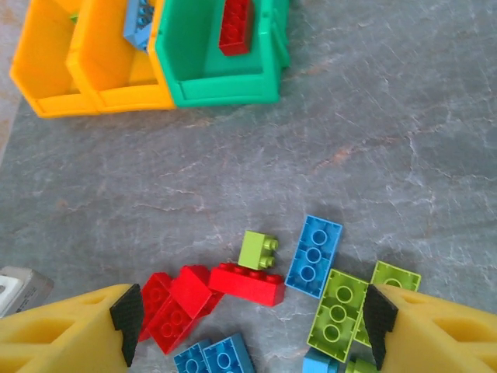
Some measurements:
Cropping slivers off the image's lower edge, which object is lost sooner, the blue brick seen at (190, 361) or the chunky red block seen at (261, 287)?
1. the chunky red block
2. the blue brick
2. the blue brick
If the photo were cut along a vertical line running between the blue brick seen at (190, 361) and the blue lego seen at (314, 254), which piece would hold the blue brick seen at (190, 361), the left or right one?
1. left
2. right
1. left
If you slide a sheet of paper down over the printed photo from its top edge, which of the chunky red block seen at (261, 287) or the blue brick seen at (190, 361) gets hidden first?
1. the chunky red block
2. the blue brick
1. the chunky red block
